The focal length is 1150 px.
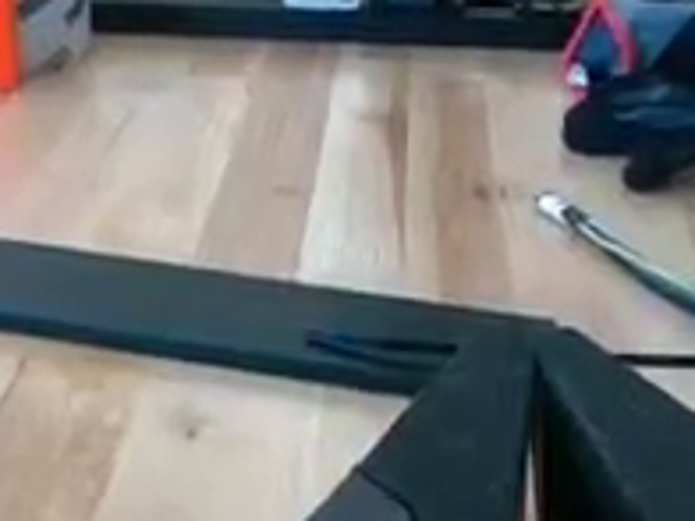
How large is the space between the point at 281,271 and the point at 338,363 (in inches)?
3.33

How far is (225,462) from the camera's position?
0.372 meters

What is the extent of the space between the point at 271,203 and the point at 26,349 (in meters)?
0.148

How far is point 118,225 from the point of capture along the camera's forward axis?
1.699ft

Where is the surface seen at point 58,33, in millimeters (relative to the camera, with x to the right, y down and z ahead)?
(-173, -137, 695)

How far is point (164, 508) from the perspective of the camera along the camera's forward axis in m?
0.353

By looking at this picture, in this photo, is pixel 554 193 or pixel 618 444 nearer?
pixel 618 444

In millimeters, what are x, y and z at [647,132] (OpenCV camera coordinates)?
(155, -66, 580)

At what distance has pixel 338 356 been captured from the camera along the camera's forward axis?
41.3cm

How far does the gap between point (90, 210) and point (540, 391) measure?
458mm

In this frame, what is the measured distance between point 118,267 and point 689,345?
227 mm

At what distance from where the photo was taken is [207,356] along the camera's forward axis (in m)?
0.421

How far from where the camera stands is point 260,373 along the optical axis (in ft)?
1.364

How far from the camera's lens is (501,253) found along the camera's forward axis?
49.6 cm

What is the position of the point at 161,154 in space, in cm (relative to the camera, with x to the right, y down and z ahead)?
(-9.3, -5.5, 58.6)

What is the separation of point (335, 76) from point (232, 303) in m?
0.280

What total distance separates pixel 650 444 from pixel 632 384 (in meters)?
0.011

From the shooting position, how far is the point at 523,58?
72.3 centimetres

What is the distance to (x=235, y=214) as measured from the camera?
530 mm
